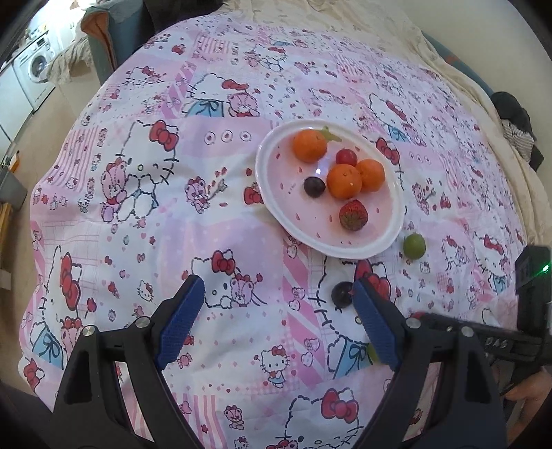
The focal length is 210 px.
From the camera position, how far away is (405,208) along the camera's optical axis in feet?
0.85

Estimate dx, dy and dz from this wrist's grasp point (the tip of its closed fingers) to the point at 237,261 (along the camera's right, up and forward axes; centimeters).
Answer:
(-3.5, -0.1, 5.6)

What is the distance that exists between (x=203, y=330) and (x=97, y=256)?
12.2cm

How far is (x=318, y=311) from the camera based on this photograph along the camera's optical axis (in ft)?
0.61

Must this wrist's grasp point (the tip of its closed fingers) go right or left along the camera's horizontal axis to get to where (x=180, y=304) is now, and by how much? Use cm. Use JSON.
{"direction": "left", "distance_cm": 4.3}

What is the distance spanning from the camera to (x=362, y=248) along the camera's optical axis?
0.697 ft

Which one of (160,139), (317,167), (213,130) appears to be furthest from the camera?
(317,167)

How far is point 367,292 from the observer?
0.305 feet

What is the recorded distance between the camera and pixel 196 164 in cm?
22.6

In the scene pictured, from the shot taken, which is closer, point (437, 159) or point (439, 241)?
point (439, 241)

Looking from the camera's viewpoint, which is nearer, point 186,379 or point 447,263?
point 186,379

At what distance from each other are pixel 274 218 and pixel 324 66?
0.40 metres

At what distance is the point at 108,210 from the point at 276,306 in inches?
8.10

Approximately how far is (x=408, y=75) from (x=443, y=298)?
0.71m

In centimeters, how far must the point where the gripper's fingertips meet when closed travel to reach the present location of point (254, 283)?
6.6

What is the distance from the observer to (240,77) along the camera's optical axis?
0.30 meters

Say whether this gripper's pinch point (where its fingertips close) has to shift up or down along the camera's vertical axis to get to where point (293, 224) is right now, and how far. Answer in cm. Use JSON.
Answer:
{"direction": "up", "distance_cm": 3.2}

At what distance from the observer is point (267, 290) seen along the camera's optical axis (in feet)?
0.63

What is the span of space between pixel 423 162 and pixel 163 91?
0.44 m

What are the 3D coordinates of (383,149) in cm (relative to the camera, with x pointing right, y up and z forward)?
(16.7, 11.4, 29.1)

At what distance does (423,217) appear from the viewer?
10.39 inches

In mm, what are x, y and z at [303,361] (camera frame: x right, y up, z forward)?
(22, -118, 151)

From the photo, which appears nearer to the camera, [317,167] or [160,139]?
[160,139]

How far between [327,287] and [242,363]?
0.369 ft

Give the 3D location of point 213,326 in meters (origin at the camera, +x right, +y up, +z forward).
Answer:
(-0.055, -0.090, 0.162)

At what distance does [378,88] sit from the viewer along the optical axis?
1.236 ft

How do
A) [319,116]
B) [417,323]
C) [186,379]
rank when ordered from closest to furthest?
[417,323] < [186,379] < [319,116]
